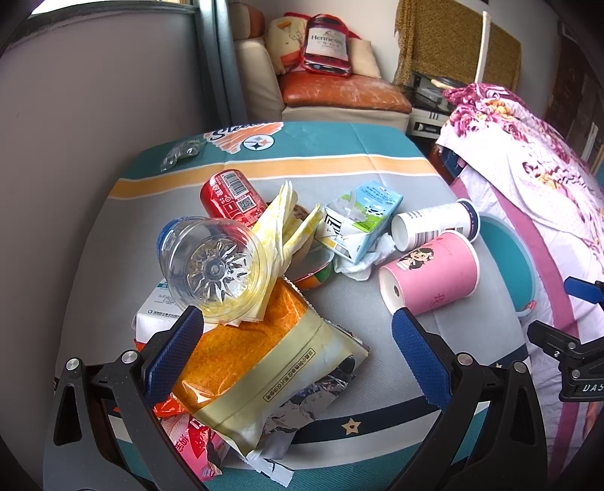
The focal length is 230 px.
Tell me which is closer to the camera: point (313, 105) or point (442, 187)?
point (442, 187)

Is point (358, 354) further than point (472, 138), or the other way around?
point (472, 138)

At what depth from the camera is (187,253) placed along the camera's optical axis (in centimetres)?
13.3

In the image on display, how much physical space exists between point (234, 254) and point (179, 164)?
31.9cm

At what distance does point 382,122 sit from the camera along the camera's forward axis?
3.128 feet

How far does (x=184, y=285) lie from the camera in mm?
131

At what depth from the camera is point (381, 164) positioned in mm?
355

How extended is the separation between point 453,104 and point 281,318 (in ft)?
3.041

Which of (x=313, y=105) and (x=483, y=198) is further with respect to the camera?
(x=313, y=105)

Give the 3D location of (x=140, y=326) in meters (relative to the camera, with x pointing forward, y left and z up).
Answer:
(0.154, 0.131, -0.067)

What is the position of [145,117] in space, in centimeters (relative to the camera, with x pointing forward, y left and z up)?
(46.7, 41.5, 35.5)

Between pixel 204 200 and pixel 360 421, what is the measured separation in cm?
25.7

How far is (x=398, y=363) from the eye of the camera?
179 millimetres

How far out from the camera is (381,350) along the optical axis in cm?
18.8

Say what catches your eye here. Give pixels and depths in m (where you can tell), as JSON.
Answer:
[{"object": "red can", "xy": [232, 198], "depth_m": 0.219}, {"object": "blue milk carton", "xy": [359, 219], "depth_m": 0.198}, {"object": "white paper cup", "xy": [434, 225], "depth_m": 0.222}, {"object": "orange snack bag", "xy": [264, 358], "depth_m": 0.124}, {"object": "clear plastic bottle", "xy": [211, 264]}, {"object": "white tissue", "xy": [359, 260], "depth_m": 0.203}]

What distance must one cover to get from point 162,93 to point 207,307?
0.753m

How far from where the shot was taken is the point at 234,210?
0.213 meters

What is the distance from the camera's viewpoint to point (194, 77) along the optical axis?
736mm
